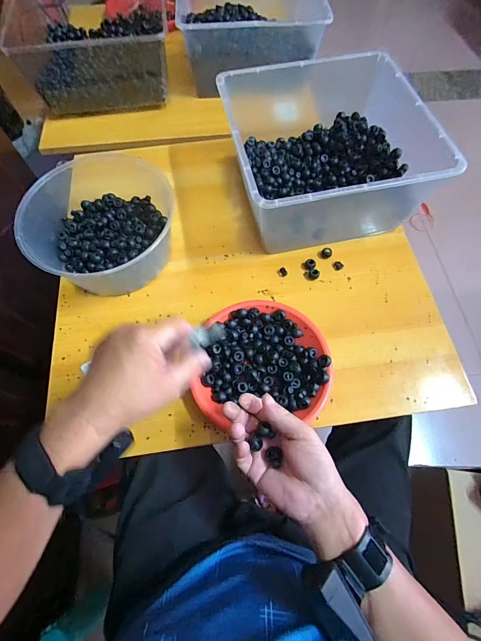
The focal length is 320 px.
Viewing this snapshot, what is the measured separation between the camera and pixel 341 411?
17.47 inches

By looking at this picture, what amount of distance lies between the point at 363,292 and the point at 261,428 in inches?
11.33

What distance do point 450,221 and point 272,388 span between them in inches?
75.43

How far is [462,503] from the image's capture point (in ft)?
1.794

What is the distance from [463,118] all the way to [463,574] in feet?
6.069

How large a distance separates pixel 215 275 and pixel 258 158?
0.231 metres

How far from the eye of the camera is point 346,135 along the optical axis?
1.877ft

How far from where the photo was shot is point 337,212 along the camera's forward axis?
1.778ft

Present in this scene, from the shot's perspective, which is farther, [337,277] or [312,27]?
[312,27]

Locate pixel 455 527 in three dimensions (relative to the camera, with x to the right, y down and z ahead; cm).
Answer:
(35.8, 34.6, 53.3)

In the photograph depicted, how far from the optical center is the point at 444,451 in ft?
2.845

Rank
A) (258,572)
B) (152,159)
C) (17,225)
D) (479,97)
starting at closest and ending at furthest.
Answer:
1. (258,572)
2. (17,225)
3. (152,159)
4. (479,97)

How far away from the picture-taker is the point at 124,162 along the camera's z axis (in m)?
0.524

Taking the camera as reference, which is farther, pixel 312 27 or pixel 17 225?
pixel 312 27

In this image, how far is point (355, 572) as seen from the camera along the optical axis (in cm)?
29.4

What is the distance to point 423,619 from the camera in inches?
11.10

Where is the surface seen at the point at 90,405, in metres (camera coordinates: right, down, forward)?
(-0.127, 0.072, 0.271)

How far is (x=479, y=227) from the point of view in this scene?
1.683 metres

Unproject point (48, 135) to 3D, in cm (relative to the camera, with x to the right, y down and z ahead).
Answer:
(-39.0, -37.7, 65.1)

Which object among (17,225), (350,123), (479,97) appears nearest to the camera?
(17,225)

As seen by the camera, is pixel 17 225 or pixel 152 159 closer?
pixel 17 225

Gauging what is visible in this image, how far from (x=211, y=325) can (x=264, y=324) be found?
8.0 cm

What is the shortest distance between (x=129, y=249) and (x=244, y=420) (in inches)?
12.99
